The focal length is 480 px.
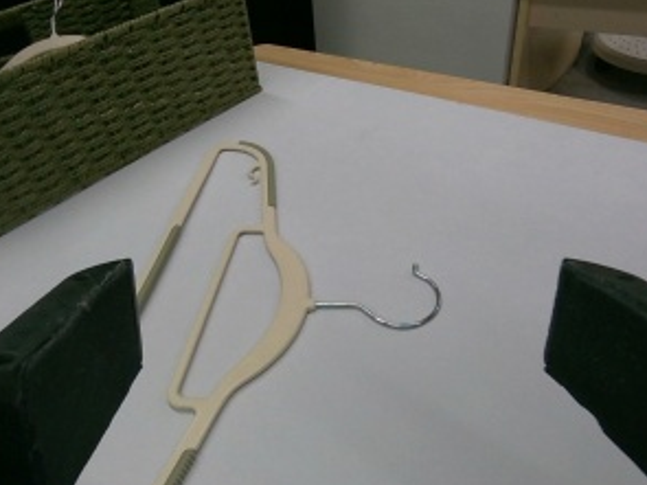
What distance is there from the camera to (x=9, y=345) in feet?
0.203

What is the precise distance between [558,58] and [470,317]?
5.776ft

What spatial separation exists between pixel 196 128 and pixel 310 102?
12.8 centimetres

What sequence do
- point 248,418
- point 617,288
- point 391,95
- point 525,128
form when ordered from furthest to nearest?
point 391,95
point 525,128
point 248,418
point 617,288

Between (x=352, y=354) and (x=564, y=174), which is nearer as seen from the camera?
(x=352, y=354)

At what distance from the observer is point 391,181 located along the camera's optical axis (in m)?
0.395

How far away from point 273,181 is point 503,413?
10.24 inches

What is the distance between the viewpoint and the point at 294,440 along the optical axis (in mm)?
235

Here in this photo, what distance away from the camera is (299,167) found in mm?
426

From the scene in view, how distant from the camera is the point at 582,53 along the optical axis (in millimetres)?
1939

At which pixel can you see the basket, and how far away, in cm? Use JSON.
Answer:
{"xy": [55, 128], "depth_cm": 40.2}

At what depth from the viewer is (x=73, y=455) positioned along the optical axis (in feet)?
0.223

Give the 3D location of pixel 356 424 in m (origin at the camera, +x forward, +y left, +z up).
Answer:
(0.238, -0.016, -0.091)

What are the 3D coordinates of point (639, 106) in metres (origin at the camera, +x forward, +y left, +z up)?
(1.598, -1.024, 0.442)

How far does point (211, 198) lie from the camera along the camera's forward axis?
40.6 centimetres

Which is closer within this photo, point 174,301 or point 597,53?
point 174,301

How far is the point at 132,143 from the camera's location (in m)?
0.461

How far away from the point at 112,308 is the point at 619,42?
6.737 ft
